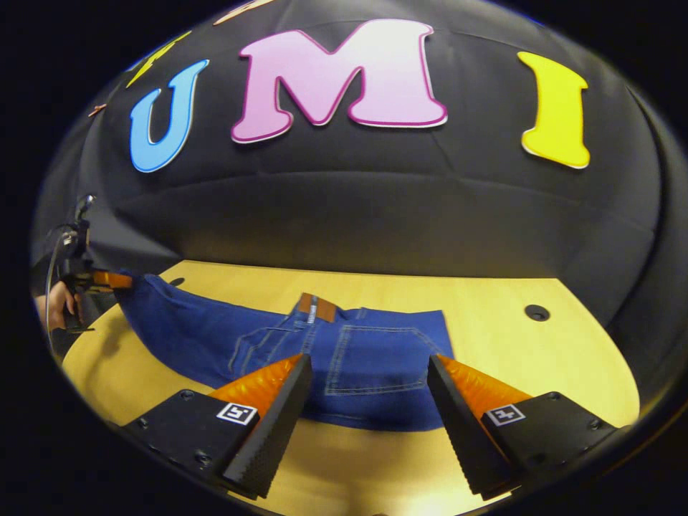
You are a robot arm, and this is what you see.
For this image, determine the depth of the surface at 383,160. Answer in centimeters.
around 35.5 centimeters
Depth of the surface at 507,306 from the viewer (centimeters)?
around 35.5 centimeters
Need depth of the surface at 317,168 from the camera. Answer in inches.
around 15.2 inches
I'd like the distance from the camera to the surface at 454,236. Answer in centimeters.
around 42.1 centimeters
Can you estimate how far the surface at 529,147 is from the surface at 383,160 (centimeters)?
around 28.5 centimeters
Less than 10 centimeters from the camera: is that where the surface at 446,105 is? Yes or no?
no
